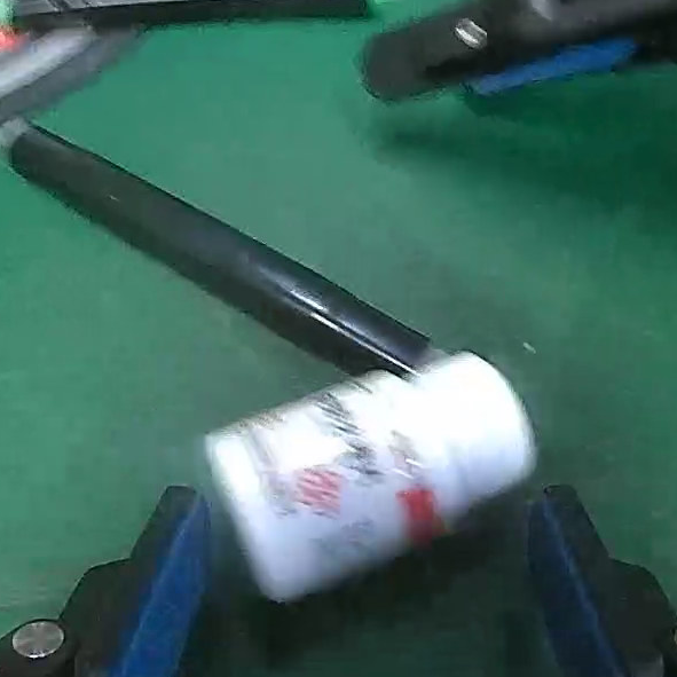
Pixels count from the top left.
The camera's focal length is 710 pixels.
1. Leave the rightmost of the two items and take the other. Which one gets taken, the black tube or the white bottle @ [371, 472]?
the black tube
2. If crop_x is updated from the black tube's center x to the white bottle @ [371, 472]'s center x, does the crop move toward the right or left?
right
